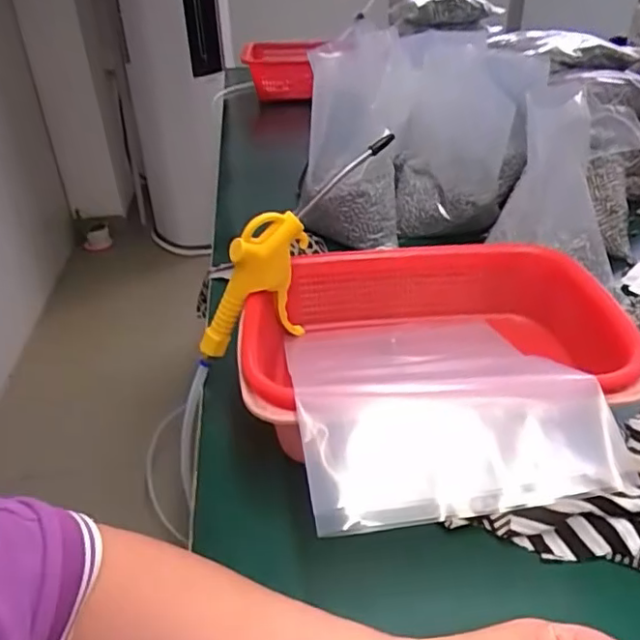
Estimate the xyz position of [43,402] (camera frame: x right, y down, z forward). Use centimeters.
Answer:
(-101.0, 30.2, 219.4)

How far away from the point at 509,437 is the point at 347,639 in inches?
6.29

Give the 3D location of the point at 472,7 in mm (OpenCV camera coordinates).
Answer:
(335, -687, 1322)

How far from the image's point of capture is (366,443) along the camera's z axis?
0.384 metres

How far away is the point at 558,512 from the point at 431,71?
574mm

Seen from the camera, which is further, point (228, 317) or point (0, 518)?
point (228, 317)

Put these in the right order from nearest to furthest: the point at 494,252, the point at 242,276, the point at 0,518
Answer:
the point at 0,518
the point at 242,276
the point at 494,252

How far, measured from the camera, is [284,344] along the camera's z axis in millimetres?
568

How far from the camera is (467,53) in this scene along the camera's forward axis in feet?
2.588

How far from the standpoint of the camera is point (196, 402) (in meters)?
0.560

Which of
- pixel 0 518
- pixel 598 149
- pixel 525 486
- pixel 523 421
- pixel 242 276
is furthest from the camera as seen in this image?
pixel 598 149

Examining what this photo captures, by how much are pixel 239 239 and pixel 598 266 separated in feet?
1.225

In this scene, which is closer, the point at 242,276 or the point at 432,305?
the point at 242,276

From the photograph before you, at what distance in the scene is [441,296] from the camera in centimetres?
58.4

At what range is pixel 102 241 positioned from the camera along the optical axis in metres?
2.702

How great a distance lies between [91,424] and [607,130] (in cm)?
195.9

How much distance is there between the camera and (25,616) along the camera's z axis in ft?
0.892

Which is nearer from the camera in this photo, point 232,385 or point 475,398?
point 475,398

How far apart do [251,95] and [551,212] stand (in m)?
1.091

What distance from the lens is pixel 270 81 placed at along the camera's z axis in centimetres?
147.0

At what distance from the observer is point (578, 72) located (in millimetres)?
844

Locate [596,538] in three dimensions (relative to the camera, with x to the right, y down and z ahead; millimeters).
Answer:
(178, 141, 389)

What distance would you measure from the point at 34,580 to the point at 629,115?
0.796m
